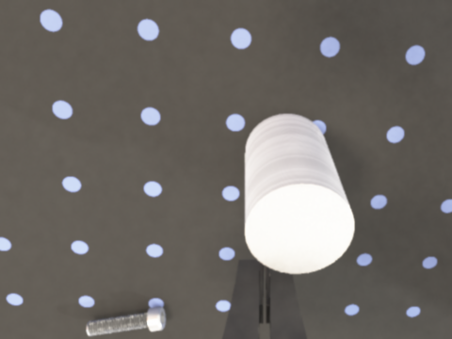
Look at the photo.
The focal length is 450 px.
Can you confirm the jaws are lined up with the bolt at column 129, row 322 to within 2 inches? Nope
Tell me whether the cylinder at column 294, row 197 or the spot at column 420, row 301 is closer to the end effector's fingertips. The cylinder at column 294, row 197
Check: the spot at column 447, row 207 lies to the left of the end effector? Nope
